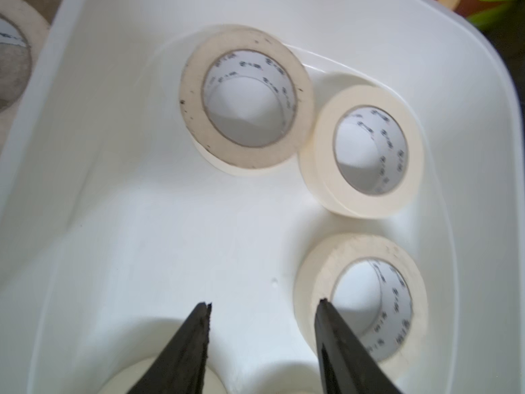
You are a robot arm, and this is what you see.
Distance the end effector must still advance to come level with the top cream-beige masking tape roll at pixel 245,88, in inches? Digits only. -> 7.1
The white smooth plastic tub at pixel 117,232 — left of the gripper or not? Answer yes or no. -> yes
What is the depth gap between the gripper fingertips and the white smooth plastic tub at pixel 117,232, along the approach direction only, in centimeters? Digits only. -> 8.6
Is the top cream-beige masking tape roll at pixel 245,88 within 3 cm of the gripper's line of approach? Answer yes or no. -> no
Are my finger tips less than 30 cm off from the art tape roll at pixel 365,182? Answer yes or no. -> yes
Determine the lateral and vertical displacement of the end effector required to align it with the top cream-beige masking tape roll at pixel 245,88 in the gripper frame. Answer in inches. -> left 0.8; up 2.7
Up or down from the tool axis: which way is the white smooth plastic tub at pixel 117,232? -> down
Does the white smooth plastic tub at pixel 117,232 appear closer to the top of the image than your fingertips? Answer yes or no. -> yes
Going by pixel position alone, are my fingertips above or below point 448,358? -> above
